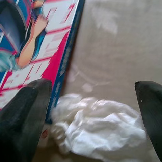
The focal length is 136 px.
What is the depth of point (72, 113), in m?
0.11
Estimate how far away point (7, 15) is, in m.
0.14
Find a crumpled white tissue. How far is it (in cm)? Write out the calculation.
Position in the image: (98, 130)
Opposite edges: (52, 121), (147, 138)
Apparent span = √((147 - 52)² + (138 - 121)²) = 97 px
True span ≈ 6.7 cm
Depth = focal length · true span / apparent span = 136 · 6.7 / 97 = 9.4 cm
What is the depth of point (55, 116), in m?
0.11
